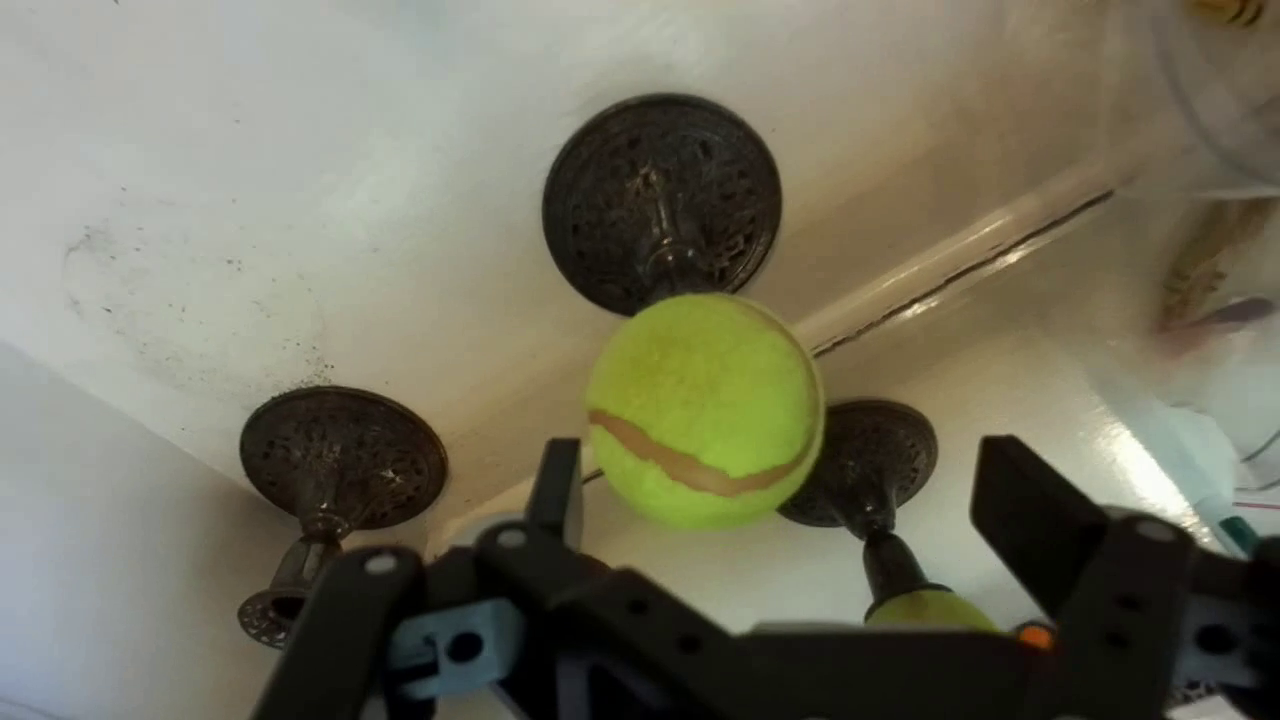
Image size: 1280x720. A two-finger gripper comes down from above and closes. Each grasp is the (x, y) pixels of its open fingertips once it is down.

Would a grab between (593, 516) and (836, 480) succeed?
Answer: No

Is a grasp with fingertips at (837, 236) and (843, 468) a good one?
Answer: No

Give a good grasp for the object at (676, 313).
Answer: [[558, 434], [850, 395]]

